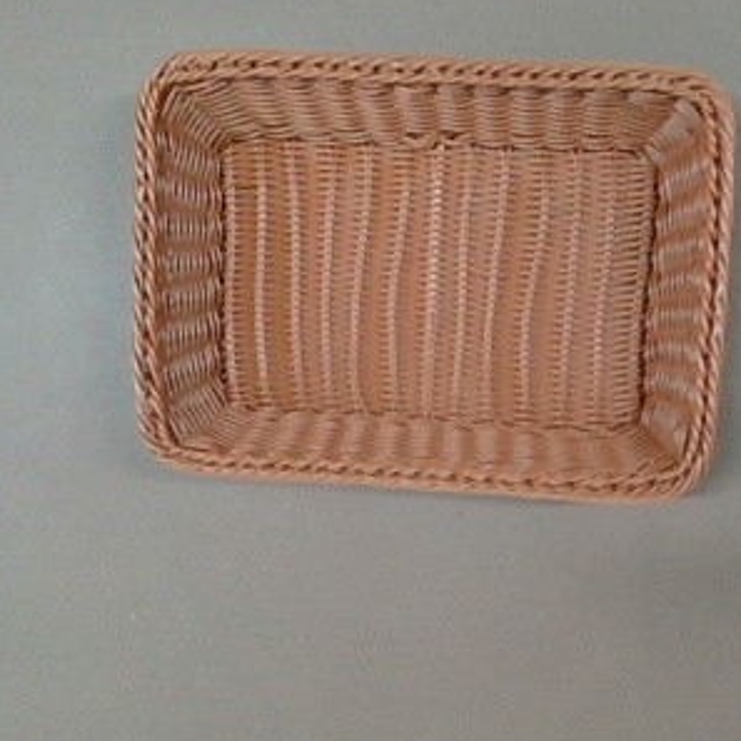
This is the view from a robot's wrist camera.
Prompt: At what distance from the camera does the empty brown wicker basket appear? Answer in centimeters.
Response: Close to 58.2 centimetres.

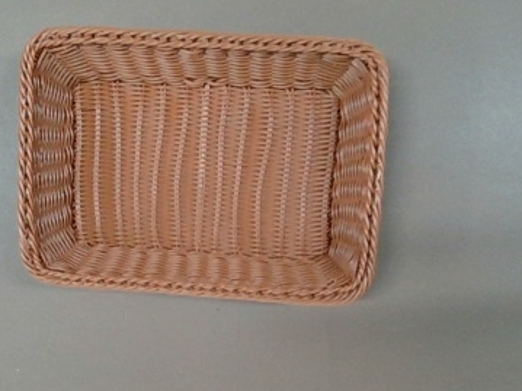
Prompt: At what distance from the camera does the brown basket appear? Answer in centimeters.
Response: Close to 55.2 centimetres.

